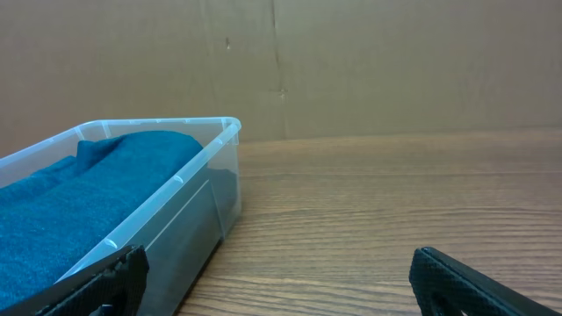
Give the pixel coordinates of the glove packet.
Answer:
Glove packet not found.
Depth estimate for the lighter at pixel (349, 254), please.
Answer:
Not in this picture.
